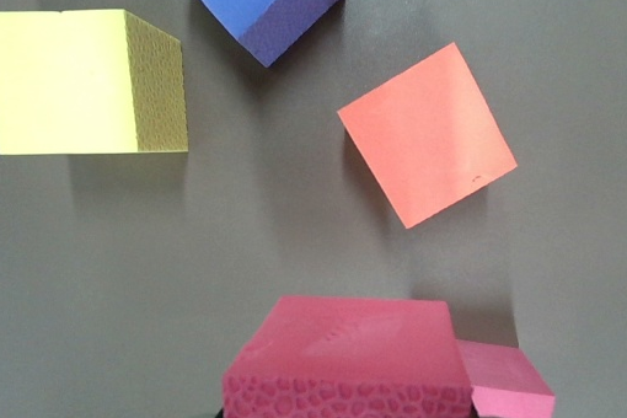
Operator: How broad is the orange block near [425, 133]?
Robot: 5.9cm.
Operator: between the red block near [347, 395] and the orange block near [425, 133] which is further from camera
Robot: The orange block.
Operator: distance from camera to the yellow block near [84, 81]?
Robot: 20.5cm.
